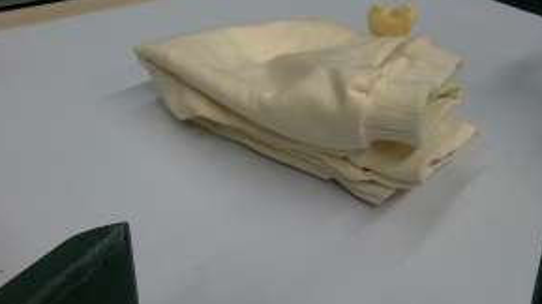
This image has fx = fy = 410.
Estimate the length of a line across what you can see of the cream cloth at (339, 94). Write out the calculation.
Real size ≈ 19.5 cm
Edge pixels: (197, 32), (458, 147)
Apparent size = √((458 − 197)² + (147 − 32)²) = 285 px
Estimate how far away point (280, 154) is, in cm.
25.0
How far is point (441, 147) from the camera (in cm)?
23.3
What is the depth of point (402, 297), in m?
0.20
